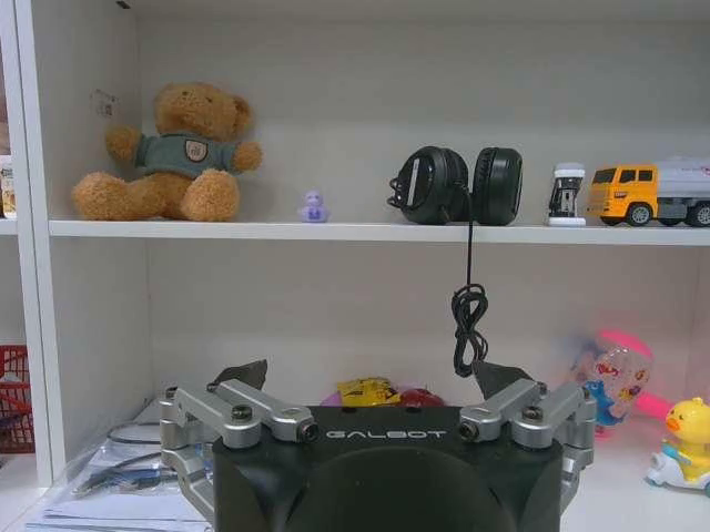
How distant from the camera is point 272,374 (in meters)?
0.78

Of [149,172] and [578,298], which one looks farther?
[578,298]

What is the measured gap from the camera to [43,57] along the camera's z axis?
0.51m

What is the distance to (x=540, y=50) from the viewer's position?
0.70 m

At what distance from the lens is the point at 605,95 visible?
2.313 ft

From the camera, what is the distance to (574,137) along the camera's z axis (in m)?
0.71

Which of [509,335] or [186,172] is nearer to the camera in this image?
[186,172]

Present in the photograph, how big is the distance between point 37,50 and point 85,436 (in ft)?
1.63

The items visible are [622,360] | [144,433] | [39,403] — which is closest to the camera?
[39,403]

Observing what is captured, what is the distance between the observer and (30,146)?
0.51 meters

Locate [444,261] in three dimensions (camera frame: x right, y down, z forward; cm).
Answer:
(16.1, -1.4, 74.5)

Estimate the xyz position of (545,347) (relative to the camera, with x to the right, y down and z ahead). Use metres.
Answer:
(0.342, 0.137, 0.758)

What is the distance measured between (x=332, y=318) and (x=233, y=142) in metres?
0.34

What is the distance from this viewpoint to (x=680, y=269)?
2.404 ft

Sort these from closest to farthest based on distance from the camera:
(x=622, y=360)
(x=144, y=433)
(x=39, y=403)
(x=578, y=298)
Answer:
(x=39, y=403)
(x=144, y=433)
(x=622, y=360)
(x=578, y=298)

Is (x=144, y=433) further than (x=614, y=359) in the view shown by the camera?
No

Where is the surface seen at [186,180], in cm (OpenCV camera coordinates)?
(-23.3, -12.7, 61.8)

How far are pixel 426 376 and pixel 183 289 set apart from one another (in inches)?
18.05

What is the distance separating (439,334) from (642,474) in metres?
0.35

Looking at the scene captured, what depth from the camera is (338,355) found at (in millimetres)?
774

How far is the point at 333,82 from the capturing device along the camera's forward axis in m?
0.71

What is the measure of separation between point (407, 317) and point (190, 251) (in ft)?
1.31

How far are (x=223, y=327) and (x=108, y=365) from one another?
192 millimetres
